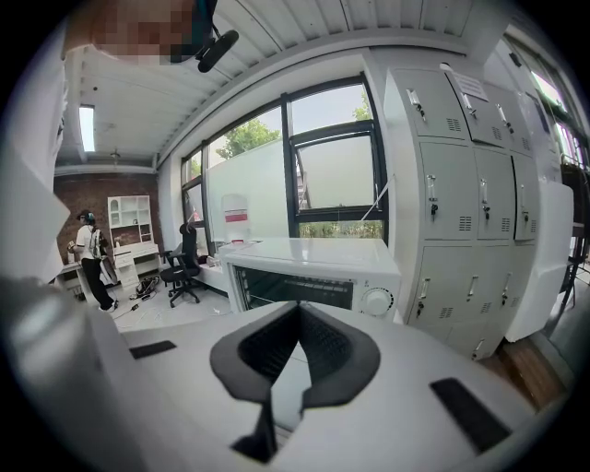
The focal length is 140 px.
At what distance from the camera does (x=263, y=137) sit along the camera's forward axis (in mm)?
1632

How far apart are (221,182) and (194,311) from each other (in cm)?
203.6

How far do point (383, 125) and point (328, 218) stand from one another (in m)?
0.977

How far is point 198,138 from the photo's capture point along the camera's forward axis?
197.9cm

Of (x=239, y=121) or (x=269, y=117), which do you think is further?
(x=239, y=121)

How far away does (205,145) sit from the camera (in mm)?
2104

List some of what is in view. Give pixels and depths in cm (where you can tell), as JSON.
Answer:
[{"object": "person", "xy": [93, 248]}, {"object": "office chair", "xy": [180, 273], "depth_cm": 162.4}]

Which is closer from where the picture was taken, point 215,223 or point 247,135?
point 247,135

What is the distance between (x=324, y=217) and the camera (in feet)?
4.529

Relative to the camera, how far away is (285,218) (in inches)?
65.41

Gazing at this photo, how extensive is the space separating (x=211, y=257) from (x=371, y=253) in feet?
8.416

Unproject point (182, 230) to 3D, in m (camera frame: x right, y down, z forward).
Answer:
(-1.823, -0.056, 1.877)

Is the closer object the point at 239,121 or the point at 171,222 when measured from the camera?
the point at 239,121

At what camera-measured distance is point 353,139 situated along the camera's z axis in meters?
1.213

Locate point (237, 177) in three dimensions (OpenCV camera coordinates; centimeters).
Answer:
(-88.9, -85.1, 191.2)

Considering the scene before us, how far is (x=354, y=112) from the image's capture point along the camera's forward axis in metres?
1.135

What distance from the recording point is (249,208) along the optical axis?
4.229ft

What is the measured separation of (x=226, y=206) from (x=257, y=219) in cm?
68.1
